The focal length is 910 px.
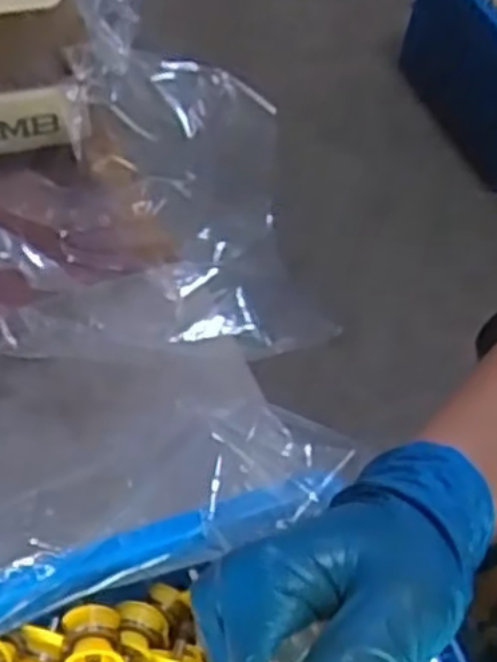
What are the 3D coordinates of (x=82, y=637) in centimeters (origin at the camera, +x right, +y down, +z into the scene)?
(-6.9, 12.6, 35.7)

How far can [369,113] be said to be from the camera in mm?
1526

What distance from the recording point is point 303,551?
0.25 meters

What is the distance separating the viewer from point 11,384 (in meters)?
0.55

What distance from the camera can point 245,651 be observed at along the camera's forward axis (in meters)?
0.23

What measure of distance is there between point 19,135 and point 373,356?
74.2cm

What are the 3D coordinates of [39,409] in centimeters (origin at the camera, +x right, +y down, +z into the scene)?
(-12.8, 4.8, 54.4)

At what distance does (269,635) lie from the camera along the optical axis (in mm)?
229

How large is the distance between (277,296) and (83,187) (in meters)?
0.15

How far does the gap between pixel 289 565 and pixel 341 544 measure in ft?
0.06

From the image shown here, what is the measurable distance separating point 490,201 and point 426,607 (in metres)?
1.29

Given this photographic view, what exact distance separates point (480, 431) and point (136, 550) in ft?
0.49

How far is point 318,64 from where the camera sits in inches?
63.31

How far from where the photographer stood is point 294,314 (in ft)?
1.98

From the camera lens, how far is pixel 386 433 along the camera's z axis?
3.985 feet

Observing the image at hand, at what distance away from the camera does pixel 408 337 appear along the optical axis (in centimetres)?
131.5

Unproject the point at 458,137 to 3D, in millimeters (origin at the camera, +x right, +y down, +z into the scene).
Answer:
(296, -267, 1392)
